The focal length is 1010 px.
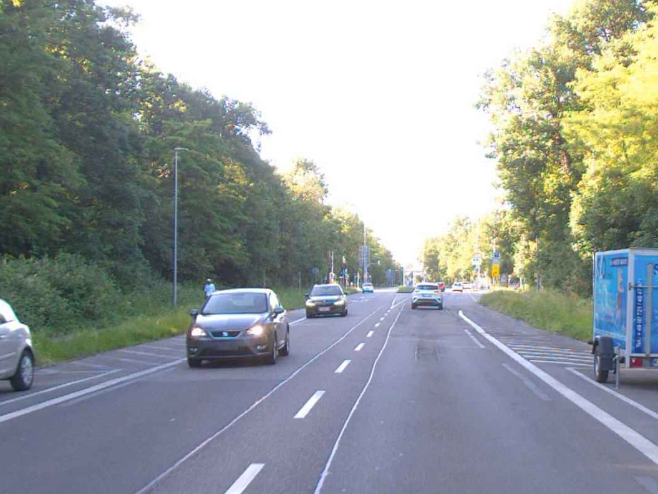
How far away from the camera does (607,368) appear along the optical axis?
52.4 feet

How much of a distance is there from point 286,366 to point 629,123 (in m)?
28.2

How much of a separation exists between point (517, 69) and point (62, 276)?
3605 centimetres

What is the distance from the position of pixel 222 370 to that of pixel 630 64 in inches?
1529

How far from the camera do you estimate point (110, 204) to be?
50246 millimetres

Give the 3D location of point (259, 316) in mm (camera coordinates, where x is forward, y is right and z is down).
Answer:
(20282, -1361, 1317)

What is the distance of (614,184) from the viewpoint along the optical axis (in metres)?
43.7

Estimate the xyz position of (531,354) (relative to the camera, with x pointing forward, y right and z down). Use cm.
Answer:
(2219, 452, 229)

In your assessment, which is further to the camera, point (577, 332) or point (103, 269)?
point (103, 269)

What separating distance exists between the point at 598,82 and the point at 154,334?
28.8 m

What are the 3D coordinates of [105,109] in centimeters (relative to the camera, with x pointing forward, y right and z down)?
(5055, -1072, -630)

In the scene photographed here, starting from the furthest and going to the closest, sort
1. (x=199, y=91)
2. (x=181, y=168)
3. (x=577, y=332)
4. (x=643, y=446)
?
(x=199, y=91) > (x=181, y=168) > (x=577, y=332) > (x=643, y=446)

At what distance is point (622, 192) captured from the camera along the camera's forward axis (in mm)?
44637

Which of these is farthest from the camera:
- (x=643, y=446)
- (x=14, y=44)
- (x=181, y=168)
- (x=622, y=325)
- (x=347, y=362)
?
(x=181, y=168)

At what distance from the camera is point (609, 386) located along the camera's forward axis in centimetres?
1513

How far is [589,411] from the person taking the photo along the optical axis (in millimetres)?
12066

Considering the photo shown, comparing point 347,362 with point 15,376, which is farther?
point 347,362

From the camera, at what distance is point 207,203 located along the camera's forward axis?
235 ft

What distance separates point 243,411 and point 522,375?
6.22 metres

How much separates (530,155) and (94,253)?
3010 cm

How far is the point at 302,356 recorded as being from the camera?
21.7 metres

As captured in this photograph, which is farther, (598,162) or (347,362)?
(598,162)

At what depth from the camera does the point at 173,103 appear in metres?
79.3
